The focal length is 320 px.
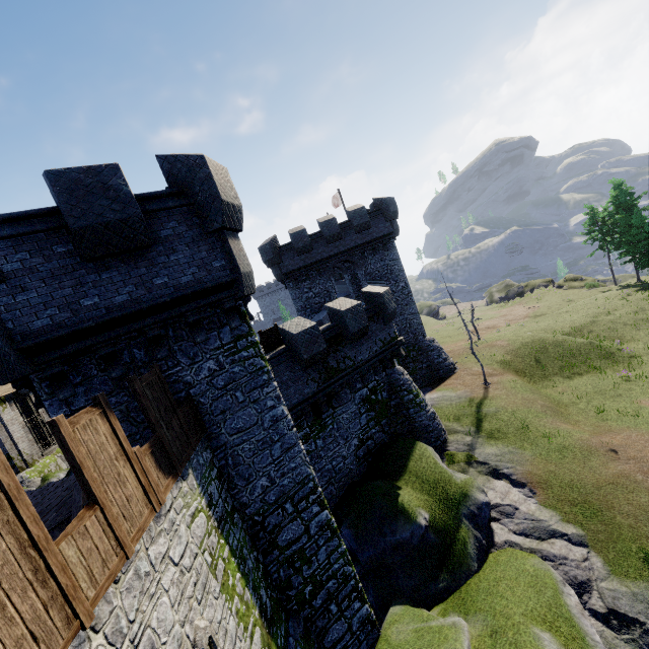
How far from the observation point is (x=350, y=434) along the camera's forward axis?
1738cm

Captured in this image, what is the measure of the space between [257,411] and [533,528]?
1260 cm

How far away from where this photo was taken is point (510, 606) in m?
10.1

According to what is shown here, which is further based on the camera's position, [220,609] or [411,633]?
[411,633]

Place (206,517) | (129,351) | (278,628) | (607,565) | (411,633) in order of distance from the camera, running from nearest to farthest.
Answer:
(206,517), (129,351), (278,628), (411,633), (607,565)

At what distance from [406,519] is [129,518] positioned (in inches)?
481

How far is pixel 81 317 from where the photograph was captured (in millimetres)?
6906

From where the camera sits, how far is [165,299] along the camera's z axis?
778 centimetres

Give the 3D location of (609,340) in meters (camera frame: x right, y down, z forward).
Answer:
(24.66, 1.36, 28.03)

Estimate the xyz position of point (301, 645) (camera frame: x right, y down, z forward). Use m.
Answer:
(-0.61, 8.63, 8.73)

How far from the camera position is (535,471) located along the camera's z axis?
1529cm

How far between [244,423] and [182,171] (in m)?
6.84

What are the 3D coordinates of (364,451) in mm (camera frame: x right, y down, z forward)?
(2197, 6980, 17797)

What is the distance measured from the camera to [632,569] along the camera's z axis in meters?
10.9

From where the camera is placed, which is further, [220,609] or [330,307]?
[330,307]

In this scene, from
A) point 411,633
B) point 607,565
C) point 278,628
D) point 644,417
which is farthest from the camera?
point 644,417

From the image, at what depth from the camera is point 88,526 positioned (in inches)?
162

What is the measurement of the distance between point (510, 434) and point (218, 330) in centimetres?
1712

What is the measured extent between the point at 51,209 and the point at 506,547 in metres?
18.4

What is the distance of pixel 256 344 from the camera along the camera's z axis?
31.1 ft

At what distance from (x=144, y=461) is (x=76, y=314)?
359 centimetres

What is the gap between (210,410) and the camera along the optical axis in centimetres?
862

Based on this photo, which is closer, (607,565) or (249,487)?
(249,487)
